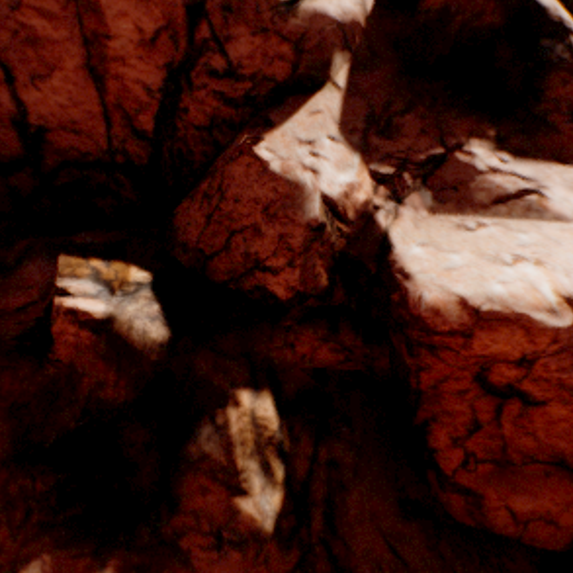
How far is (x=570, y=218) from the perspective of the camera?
16.7 m

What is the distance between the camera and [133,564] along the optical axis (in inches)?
519

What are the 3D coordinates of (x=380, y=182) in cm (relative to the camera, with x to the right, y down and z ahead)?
(253, -282, 1711)

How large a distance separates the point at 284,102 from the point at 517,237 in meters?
7.51

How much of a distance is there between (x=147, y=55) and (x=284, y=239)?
760 cm

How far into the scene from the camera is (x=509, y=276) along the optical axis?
14.2 metres

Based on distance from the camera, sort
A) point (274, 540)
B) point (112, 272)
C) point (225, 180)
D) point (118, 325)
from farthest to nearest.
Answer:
point (225, 180), point (112, 272), point (118, 325), point (274, 540)

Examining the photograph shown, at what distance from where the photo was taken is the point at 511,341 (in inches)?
533

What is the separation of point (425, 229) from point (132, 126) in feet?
31.7

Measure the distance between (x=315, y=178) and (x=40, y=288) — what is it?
763cm

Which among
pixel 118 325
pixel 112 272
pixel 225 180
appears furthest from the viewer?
pixel 225 180

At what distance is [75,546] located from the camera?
43.2 feet

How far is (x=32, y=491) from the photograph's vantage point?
548 inches

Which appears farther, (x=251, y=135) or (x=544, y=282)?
(x=251, y=135)

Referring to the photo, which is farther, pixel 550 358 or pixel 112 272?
pixel 112 272

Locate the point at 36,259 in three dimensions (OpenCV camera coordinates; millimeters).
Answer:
(-6827, -749, 16813)

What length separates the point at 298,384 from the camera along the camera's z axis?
15.8 m

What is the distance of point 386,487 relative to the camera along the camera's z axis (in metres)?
15.3

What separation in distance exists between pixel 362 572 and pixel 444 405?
13.8 ft

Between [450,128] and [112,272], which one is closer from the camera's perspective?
[112,272]

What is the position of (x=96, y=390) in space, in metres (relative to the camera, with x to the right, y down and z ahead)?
(-4.46, 2.42, 14.51)

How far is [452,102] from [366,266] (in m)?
6.56

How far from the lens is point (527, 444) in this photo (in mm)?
15031
